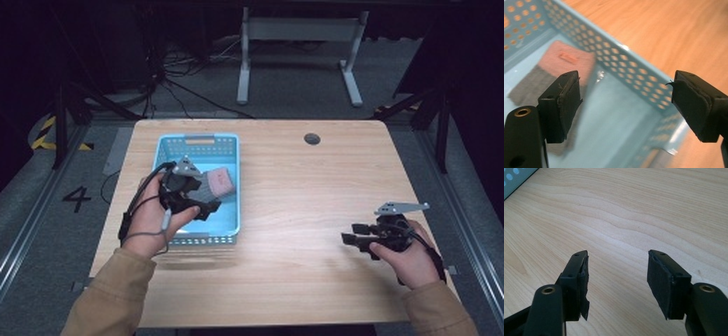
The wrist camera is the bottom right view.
Find the depth of the table at x=654, y=209. Measure in cm. -> 19 cm
What distance separates the table at x=654, y=209 from the surface at x=677, y=191 in cm? -> 4 cm
From where this photo was taken, how far away is the surface at x=708, y=310 in cm? -> 6 cm
What's the range from the camera to the surface at x=583, y=324 in cm? -> 14 cm
Where along the depth axis is the surface at x=547, y=313, counting from the camera in cm? -> 5 cm
